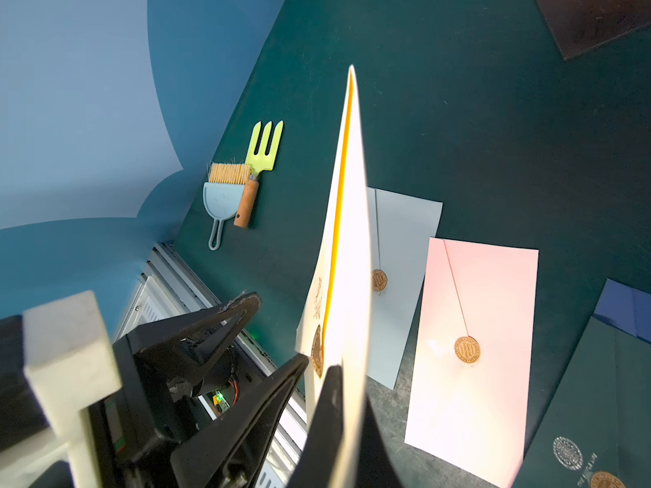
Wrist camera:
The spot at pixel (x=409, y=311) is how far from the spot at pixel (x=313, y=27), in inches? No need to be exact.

19

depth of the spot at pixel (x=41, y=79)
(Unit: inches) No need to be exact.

16

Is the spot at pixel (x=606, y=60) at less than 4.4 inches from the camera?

No

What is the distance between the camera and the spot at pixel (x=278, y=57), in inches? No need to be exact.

21

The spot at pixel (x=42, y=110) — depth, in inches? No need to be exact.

16

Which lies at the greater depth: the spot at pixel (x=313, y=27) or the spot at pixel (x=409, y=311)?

spot at pixel (x=313, y=27)

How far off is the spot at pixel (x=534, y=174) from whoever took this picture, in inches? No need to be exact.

11

